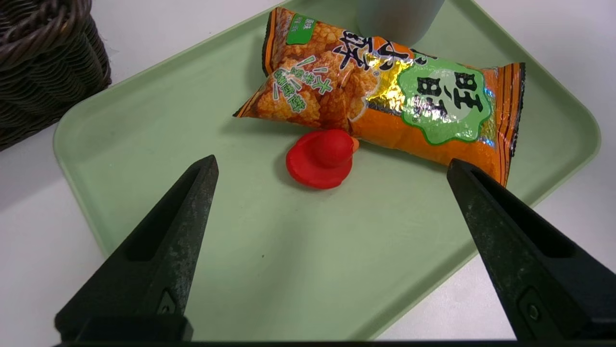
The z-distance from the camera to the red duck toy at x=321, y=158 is 0.217 m.
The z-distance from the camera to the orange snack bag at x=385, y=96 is 0.214 m.
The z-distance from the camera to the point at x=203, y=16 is 0.296 m.
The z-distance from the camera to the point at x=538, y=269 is 0.074 m.
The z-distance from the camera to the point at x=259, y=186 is 0.241 m.
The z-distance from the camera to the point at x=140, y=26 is 0.290 m.
